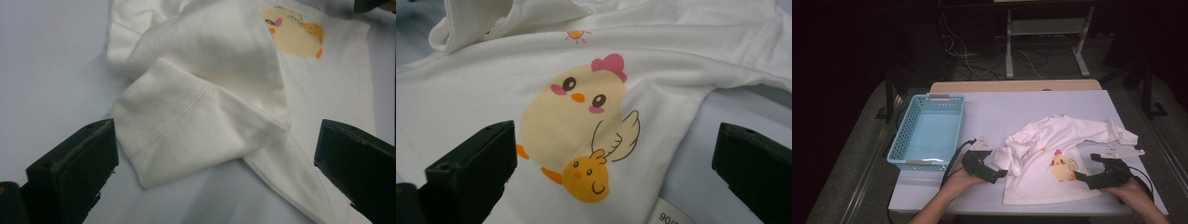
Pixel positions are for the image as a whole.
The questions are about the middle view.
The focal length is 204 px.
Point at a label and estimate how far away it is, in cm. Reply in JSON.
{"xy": [671, 215], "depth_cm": 11.4}
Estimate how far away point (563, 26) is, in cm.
21.9
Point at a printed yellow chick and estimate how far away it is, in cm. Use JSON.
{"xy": [576, 126], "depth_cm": 15.5}
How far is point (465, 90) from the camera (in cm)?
19.3
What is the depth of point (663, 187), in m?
0.123
